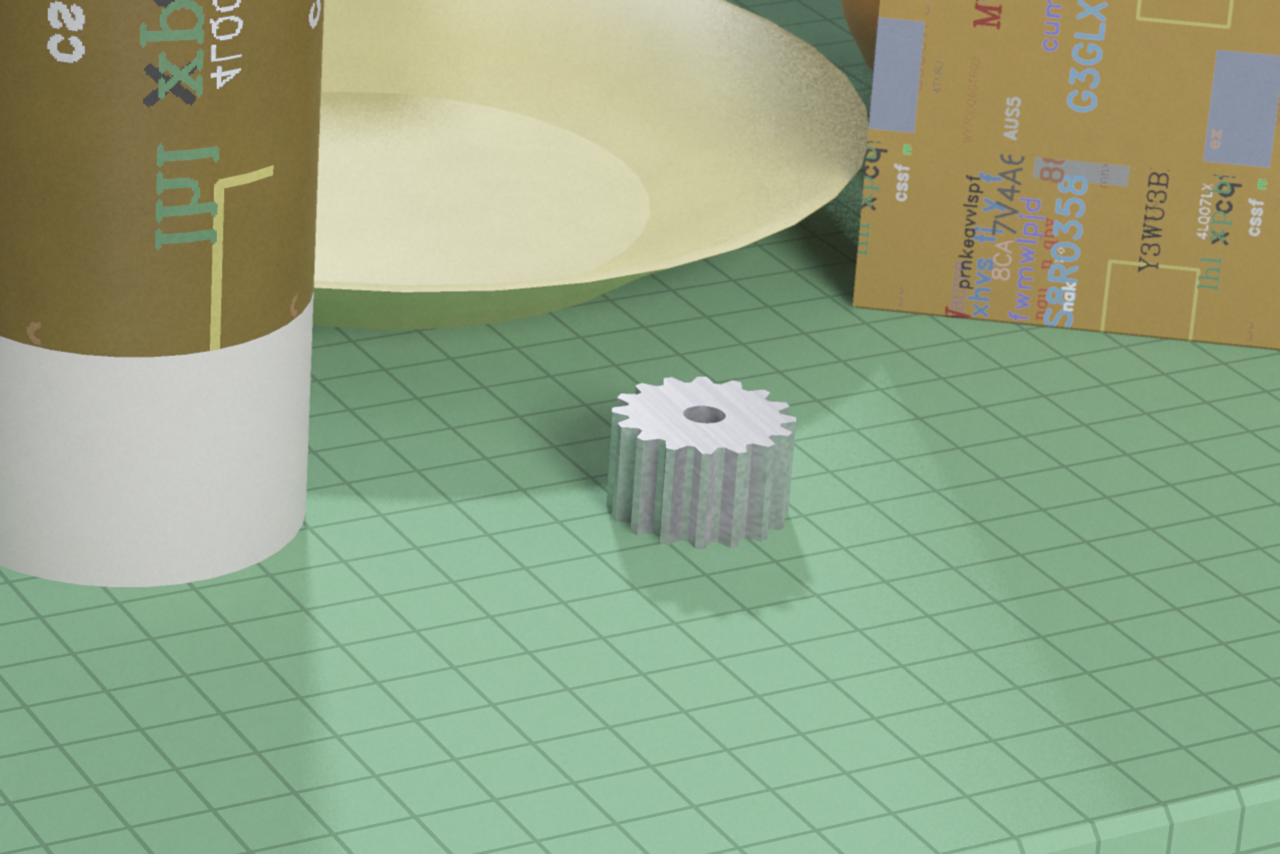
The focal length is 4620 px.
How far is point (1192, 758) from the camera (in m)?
0.70
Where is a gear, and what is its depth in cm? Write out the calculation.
Location: (700, 462)
Edges: (609, 456), (791, 469)
Span in the image = √((791 − 609)² + (469 − 456)²) = 182 px
Actual span ≈ 3.0 cm
Depth = focal length × actual span / span in the image = 4620 × 3.0 / 182 = 76.2 cm
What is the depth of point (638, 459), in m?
0.76
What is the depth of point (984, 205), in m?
0.84
